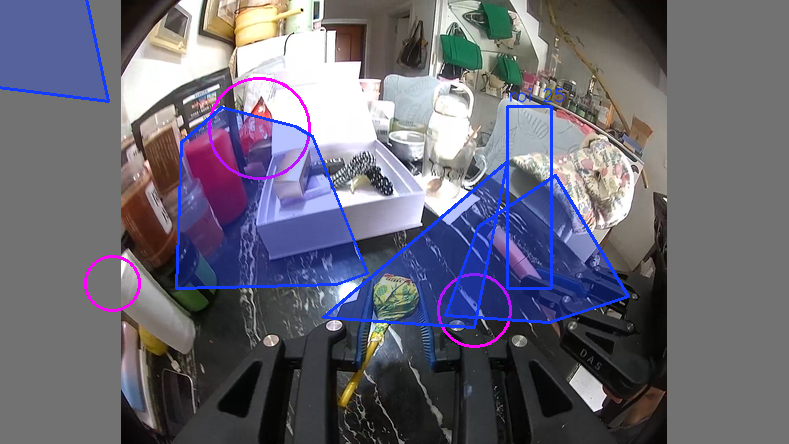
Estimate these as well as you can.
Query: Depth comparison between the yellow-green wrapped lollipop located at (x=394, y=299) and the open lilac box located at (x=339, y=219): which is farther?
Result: The open lilac box is more distant.
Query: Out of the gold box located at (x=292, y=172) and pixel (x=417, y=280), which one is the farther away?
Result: I'd go with the gold box located at (x=292, y=172).
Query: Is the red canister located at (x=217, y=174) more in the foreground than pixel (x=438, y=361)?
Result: no
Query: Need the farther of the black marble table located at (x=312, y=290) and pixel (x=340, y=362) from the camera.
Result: The black marble table located at (x=312, y=290) is the farther one.
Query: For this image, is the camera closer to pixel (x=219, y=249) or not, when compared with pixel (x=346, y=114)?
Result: yes
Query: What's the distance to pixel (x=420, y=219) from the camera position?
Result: About 30.3 centimetres.
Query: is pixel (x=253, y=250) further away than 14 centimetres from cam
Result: yes
